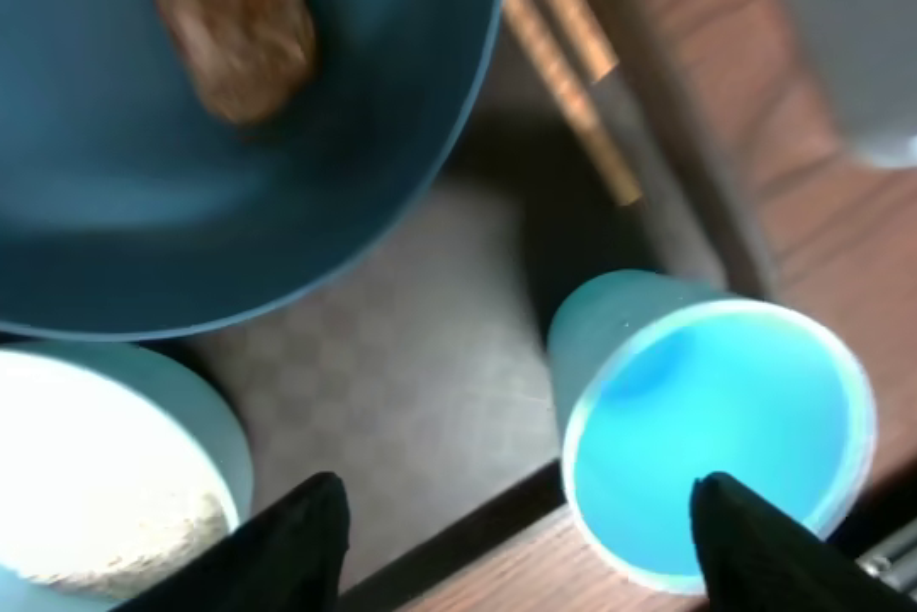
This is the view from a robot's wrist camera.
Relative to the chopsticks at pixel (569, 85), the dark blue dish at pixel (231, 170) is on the left in the image.
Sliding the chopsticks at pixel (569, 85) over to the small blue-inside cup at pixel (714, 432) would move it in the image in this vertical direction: down.
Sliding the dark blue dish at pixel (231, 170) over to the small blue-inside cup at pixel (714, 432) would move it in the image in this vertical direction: down.
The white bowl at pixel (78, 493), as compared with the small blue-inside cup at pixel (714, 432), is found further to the left in the image.
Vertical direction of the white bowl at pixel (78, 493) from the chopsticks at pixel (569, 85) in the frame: down
